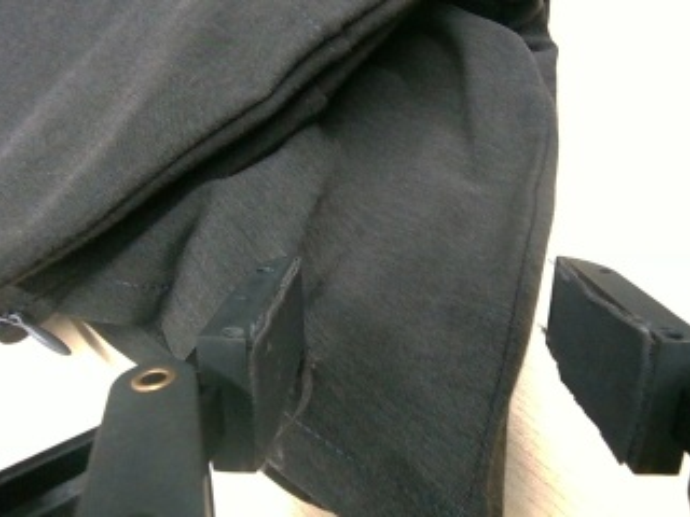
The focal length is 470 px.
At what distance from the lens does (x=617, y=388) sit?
0.229 ft

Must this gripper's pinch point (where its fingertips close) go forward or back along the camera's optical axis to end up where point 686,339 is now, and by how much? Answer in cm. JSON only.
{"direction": "back", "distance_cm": 4.8}

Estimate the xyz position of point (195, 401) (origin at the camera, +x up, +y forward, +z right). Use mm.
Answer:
(-19, 62, -19)

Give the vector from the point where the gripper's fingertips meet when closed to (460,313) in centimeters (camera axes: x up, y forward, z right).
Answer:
(-0.8, 1.2, 1.2)

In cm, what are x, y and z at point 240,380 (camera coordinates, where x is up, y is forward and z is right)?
(-1.8, 7.0, -1.5)

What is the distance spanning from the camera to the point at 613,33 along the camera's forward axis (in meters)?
0.187

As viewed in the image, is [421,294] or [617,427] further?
[421,294]

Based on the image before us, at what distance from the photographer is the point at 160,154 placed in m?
0.126

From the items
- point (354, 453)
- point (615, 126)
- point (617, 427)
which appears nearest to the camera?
point (617, 427)

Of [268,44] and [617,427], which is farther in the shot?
[268,44]

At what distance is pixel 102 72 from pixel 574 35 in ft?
0.587

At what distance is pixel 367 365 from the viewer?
11.8 centimetres

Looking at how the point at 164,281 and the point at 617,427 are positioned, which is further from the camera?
the point at 164,281

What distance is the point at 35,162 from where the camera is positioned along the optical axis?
0.136 meters

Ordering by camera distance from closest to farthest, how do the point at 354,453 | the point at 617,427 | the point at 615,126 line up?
1. the point at 617,427
2. the point at 354,453
3. the point at 615,126

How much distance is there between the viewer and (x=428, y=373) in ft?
0.375

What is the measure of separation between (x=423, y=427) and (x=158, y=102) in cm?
10.9

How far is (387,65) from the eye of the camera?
0.178 metres

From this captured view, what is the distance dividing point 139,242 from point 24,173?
35 mm

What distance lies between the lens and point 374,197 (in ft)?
0.518

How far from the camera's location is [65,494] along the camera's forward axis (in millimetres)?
65

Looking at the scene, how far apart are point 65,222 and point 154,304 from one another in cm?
3.0

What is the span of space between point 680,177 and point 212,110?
15.4 centimetres

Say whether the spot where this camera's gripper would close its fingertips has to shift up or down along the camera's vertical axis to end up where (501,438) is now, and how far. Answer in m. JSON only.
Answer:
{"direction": "down", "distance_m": 0.035}

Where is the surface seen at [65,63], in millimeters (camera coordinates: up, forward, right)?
(67, 170, -96)

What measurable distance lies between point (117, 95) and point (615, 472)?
0.570ft

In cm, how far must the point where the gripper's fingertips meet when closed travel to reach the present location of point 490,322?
2.2
